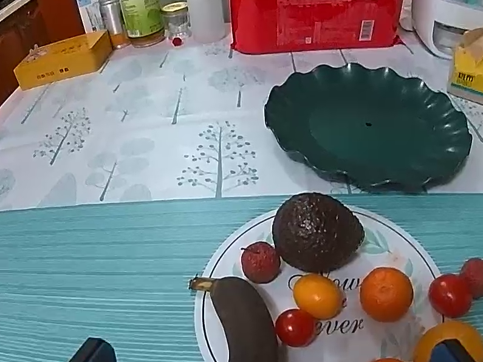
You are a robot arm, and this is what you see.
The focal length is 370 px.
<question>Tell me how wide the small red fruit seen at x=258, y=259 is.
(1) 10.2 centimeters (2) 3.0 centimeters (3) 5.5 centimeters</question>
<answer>2</answer>
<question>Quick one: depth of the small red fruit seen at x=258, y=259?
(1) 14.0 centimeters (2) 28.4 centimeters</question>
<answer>2</answer>
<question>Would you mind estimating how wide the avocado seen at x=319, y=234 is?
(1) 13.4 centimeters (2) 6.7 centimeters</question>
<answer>2</answer>
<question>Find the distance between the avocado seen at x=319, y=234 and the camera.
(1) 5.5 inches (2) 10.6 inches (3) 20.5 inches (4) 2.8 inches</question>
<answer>2</answer>
